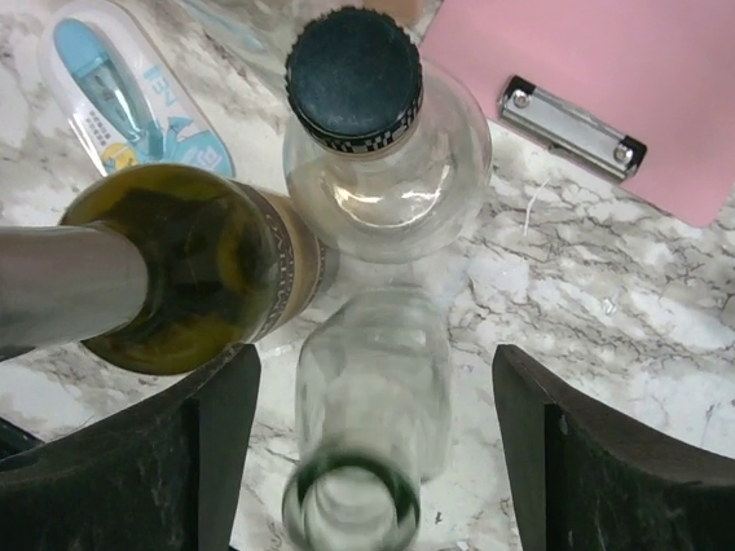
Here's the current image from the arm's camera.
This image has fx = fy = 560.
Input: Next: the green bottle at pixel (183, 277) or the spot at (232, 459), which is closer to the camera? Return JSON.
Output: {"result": "spot at (232, 459)"}
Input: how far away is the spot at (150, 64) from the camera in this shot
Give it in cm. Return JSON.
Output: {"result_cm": 37.2}
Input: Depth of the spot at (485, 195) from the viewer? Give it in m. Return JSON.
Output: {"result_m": 0.361}
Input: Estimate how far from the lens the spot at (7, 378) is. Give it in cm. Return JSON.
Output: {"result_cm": 40.0}
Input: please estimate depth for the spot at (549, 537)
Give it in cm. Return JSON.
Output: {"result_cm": 9.6}
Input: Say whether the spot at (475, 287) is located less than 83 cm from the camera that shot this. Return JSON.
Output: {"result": true}
